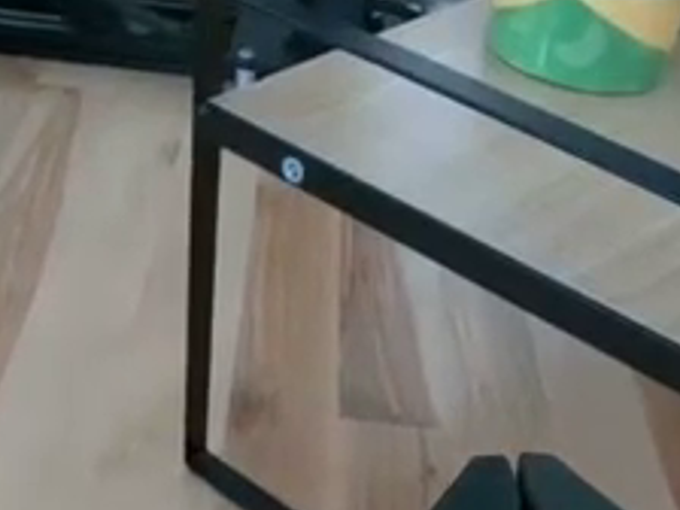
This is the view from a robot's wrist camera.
Relative to the camera, the spot at (596, 289) sits at a depth of 0.228 m.
Judging by eye, the spot at (22, 368) is 0.396 m from the camera.
Taking depth into account, the spot at (13, 438) and the spot at (22, 368) are 0.039 m apart.
In camera coordinates, the spot at (147, 116) has a depth of 0.573 m.
